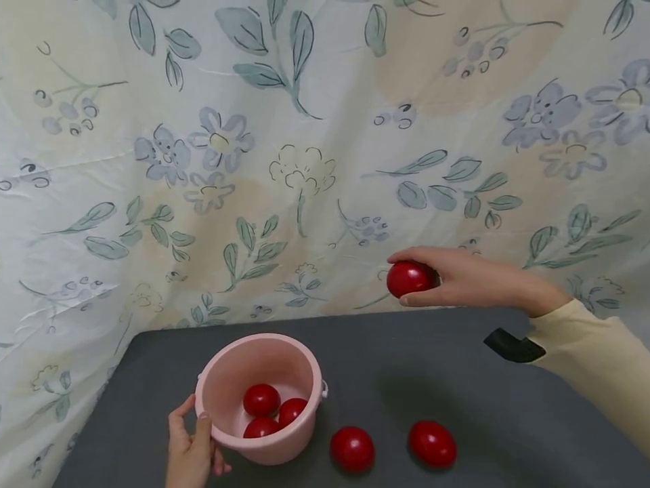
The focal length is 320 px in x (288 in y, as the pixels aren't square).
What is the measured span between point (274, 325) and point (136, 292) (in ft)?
1.087

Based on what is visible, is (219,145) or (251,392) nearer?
(219,145)

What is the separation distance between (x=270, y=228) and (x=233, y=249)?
10.5 cm

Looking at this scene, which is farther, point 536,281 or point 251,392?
point 251,392

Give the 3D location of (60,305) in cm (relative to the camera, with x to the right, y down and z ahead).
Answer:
(-43.7, 11.2, 48.2)

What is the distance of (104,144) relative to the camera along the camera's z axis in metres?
0.432

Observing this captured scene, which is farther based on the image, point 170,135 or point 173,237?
point 173,237

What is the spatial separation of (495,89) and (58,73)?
1.943ft

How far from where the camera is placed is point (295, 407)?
1.797 feet

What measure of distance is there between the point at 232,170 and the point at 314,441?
0.532 meters

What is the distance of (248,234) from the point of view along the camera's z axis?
0.603 metres

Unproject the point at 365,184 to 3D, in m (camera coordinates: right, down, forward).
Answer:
(0.071, -0.117, 0.570)

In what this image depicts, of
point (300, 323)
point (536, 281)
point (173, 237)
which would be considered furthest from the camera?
point (300, 323)

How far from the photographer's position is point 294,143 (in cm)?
49.7

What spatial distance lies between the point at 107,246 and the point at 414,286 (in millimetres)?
493

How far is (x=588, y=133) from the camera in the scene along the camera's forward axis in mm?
541

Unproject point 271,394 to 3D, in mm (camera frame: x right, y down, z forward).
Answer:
(-100, 311, 585)

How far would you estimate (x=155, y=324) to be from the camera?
0.746 meters

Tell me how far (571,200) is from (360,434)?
57.1cm

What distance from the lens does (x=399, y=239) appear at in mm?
649

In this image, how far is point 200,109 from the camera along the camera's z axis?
1.438ft

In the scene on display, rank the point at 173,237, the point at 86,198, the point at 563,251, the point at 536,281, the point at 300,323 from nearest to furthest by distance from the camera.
the point at 536,281 < the point at 86,198 < the point at 173,237 < the point at 563,251 < the point at 300,323

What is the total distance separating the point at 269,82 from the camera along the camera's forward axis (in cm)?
43.9
